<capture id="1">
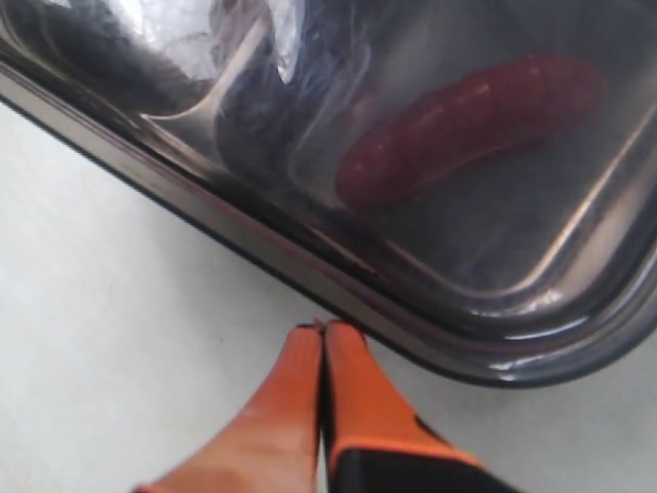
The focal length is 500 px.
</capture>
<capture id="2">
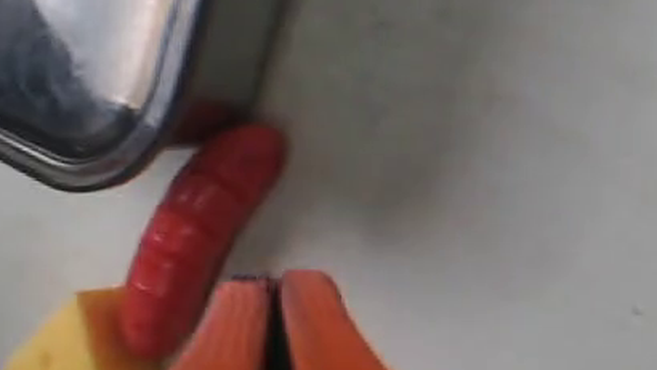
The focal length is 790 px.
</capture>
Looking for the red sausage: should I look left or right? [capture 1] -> right
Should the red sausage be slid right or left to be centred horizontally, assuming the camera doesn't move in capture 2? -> right
